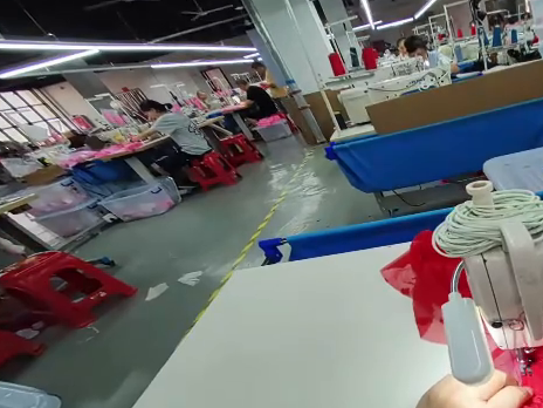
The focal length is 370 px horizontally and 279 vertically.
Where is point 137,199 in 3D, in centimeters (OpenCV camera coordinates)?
(-153.3, -1.3, 568.2)

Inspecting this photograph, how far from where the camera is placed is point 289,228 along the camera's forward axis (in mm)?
3447

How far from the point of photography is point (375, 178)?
1.772 m

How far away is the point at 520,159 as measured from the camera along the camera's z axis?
1.114 metres

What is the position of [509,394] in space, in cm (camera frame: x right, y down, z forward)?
(17.2, 19.3, 22.0)

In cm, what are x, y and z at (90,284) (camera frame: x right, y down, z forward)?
(-121.7, 80.0, 325.1)

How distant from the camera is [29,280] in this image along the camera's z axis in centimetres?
303.3

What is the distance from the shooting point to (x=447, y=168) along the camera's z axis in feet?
5.509

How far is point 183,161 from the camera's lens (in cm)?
598.6

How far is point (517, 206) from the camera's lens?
0.200m

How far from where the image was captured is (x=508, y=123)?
1.489 m

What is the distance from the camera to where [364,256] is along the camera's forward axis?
0.625m
